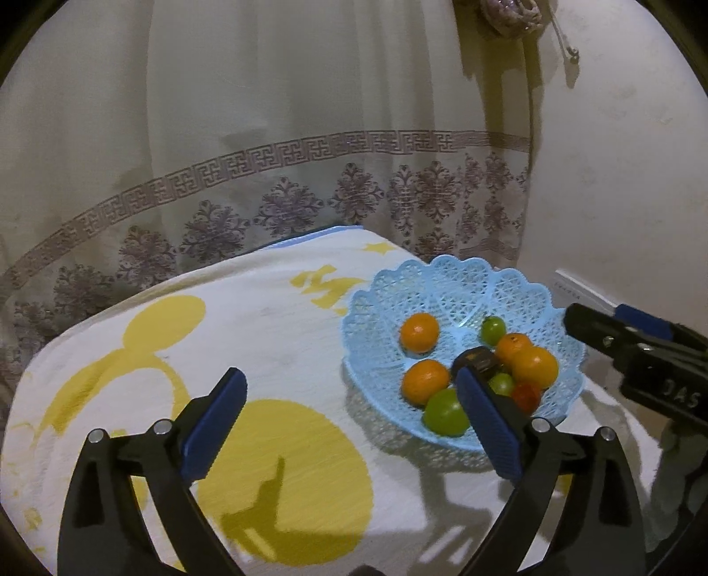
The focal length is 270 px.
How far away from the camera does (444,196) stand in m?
0.566

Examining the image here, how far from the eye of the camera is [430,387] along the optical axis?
187 mm

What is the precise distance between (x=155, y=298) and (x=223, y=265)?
0.142m

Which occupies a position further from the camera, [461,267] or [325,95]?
[325,95]

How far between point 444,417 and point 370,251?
0.302 metres

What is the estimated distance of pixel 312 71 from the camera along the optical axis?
1.273 feet

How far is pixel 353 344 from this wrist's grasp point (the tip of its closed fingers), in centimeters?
8.3

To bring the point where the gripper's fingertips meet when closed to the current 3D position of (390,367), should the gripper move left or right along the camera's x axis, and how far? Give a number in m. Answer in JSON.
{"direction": "right", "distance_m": 0.035}

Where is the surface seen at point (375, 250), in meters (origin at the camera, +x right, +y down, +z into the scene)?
(0.038, -0.065, 0.422)

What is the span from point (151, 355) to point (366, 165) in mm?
536

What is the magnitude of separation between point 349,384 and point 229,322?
0.178 meters

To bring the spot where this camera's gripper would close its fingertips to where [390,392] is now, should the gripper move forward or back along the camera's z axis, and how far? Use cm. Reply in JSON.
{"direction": "forward", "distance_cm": 6.6}

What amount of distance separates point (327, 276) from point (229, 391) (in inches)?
10.58

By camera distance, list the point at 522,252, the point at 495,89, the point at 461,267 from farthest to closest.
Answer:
the point at 522,252
the point at 495,89
the point at 461,267

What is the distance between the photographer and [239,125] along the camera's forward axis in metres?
0.388

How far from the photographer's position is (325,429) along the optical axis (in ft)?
0.656

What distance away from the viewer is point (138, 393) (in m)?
0.224

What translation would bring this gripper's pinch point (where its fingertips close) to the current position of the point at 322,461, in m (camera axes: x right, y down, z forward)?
(-0.021, 0.094, 0.046)

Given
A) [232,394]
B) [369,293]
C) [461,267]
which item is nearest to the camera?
[232,394]

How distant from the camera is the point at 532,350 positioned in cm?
18.2

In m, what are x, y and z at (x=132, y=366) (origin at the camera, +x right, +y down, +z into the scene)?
(-0.276, 0.094, 0.254)

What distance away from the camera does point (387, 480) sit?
0.520 feet

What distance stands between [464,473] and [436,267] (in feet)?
0.693

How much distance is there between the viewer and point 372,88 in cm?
43.6

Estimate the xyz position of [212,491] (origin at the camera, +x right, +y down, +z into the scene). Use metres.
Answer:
(-0.110, 0.159, 0.152)

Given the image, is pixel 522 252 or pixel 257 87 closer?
pixel 257 87
